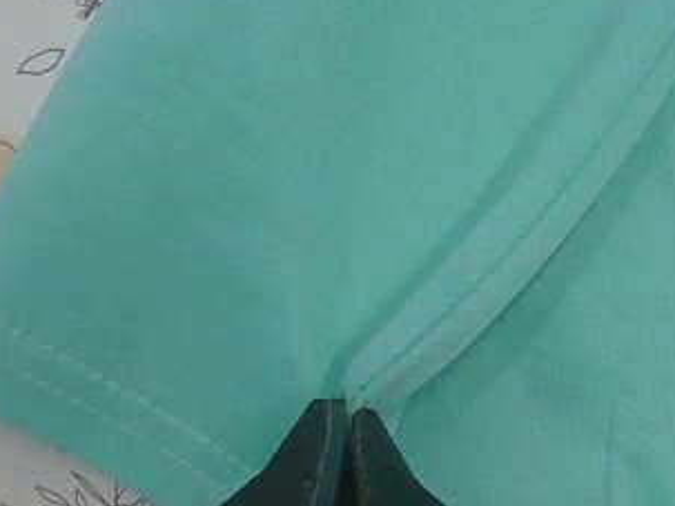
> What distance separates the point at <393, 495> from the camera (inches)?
approx. 3.9 inches
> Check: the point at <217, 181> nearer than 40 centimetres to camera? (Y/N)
Y
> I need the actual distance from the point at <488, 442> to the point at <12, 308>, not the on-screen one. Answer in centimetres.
approx. 9.3 centimetres
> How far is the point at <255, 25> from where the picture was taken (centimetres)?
approx. 16.1 centimetres
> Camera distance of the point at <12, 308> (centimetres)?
approx. 16.3 centimetres
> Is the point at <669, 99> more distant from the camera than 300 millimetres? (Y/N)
N
